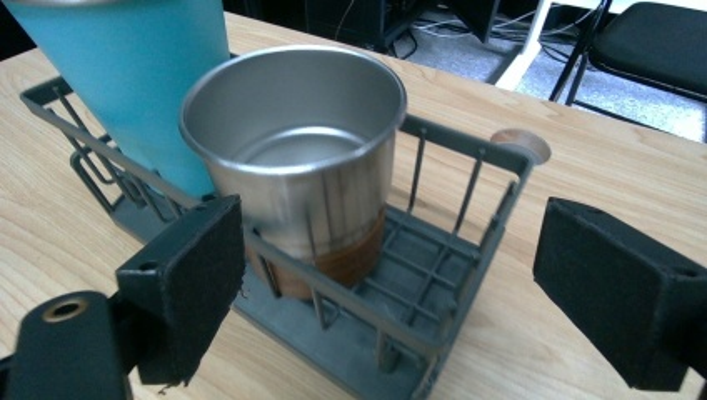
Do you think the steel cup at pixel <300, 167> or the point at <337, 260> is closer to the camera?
The steel cup at pixel <300, 167>.
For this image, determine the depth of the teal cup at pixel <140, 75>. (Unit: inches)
Around 5.6in.
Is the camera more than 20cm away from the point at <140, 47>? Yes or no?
No.
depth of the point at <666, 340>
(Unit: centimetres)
Around 6.2cm.
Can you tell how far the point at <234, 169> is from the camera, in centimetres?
Around 10.5cm.
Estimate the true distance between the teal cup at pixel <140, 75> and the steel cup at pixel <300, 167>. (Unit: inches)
Around 3.5in.
